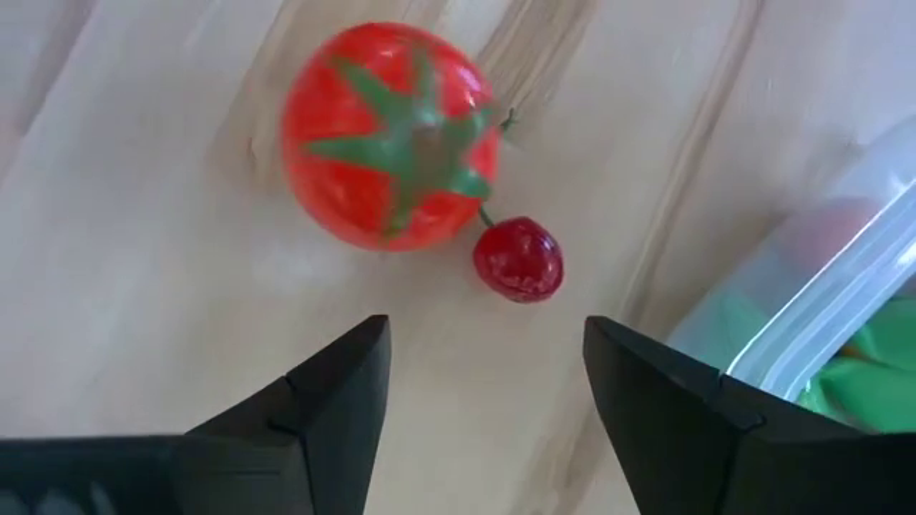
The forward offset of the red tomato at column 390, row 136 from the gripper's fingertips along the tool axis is 0.008 m.
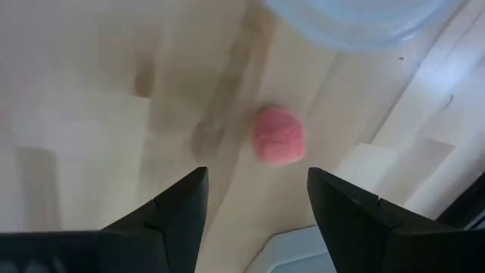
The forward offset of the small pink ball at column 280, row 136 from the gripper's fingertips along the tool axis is 0.030 m.
